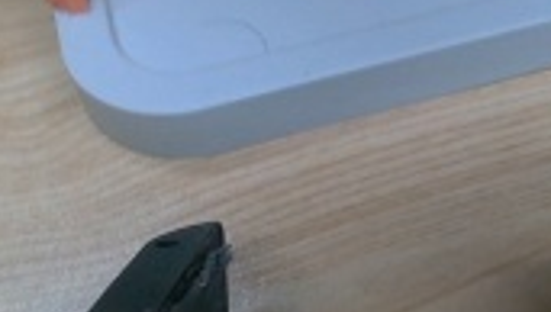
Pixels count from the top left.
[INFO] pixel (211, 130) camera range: 125 mm
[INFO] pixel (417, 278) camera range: 111 mm
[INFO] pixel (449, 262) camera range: 112 mm
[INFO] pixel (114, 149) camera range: 132 mm
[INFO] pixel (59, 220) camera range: 124 mm
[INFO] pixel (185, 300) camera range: 79 mm
